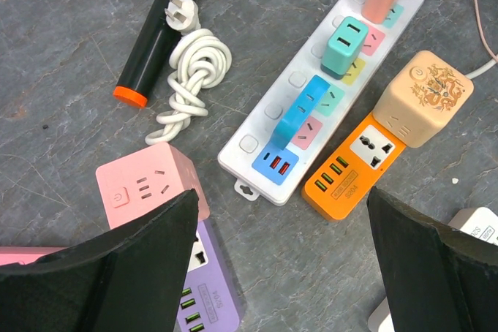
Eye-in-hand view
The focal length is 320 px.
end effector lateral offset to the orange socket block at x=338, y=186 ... Right: 4.9 cm
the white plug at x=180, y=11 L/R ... Left
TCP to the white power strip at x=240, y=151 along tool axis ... 11.9 cm
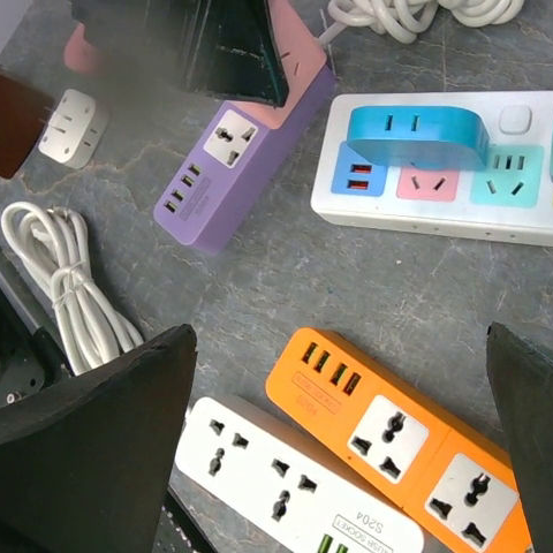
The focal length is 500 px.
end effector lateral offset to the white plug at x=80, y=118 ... Left: 23.1 cm
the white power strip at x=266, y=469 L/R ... Left
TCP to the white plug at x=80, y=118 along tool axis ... 30.2 cm
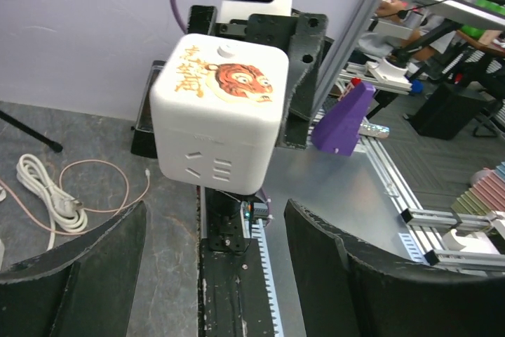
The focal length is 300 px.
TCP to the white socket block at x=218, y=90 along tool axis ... 2.4 cm
